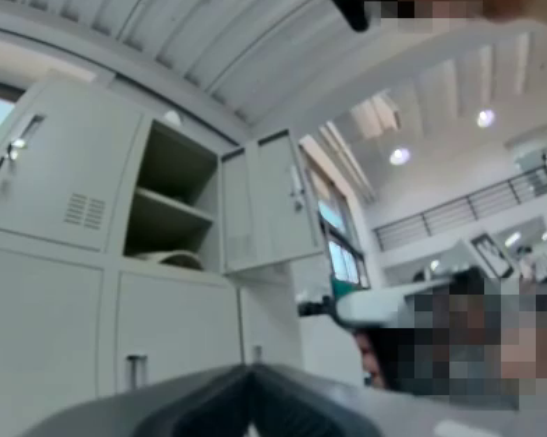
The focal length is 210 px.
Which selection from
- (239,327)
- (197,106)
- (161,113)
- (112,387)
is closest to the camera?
(112,387)

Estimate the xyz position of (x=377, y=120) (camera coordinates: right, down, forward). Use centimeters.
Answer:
(240.6, -231.6, 466.3)

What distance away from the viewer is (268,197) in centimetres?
57.4

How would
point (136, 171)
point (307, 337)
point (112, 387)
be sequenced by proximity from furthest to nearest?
point (307, 337)
point (136, 171)
point (112, 387)

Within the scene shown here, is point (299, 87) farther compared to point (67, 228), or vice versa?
point (299, 87)

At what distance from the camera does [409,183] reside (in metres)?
6.09

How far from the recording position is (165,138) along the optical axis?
59.3 centimetres

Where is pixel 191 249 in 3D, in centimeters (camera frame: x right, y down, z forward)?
(-27.7, 9.9, 67.4)

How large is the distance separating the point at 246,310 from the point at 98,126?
0.58m

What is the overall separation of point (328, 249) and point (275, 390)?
11.720 ft

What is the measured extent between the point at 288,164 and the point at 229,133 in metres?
1.26

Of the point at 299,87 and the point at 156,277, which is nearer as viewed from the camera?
the point at 156,277

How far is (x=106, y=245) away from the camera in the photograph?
1.017 feet

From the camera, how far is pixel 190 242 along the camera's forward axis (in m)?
0.69

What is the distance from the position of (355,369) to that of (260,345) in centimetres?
67.7

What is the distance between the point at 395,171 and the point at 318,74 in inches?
223.27

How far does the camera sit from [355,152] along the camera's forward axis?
548.8 cm

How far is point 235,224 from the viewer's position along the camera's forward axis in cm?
57.6

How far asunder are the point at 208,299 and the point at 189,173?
48.9 centimetres

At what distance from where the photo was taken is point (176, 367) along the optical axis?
0.991ft

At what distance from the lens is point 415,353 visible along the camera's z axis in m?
0.15

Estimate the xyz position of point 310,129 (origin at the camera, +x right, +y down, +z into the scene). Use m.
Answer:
(0.301, -0.721, 1.687)

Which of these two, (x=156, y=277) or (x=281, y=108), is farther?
(x=281, y=108)
